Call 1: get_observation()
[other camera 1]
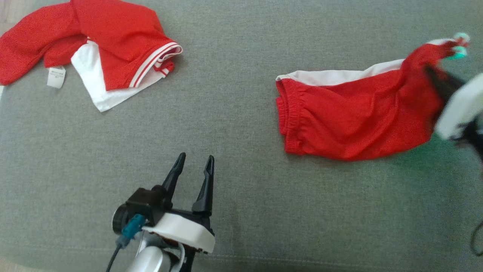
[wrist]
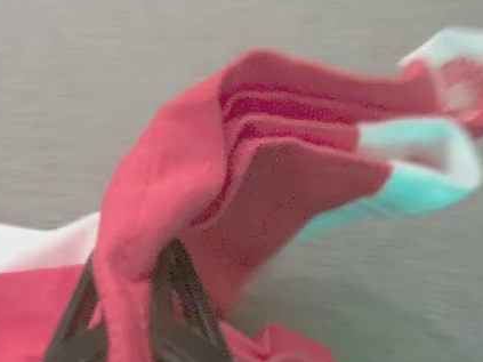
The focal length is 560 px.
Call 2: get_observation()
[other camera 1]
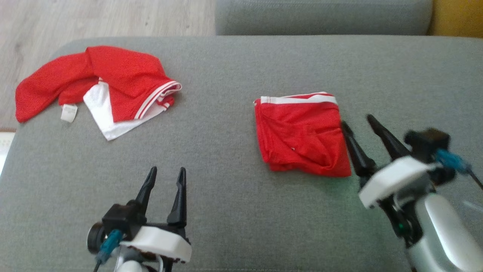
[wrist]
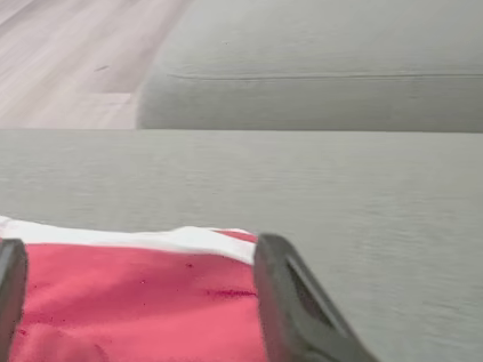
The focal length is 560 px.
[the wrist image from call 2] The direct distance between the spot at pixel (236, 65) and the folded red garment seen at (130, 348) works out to 458 mm.
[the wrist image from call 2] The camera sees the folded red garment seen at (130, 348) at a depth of 194 mm.
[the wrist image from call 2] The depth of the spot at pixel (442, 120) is 566 mm.
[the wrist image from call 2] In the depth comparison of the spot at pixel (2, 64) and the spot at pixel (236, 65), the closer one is the spot at pixel (236, 65).
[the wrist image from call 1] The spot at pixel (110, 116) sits 241 mm from the camera.
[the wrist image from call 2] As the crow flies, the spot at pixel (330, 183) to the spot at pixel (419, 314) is 111 mm.
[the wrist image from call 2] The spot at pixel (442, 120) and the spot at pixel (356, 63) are 95 mm apart.
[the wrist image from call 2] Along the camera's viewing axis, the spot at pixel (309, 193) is 341 mm out.
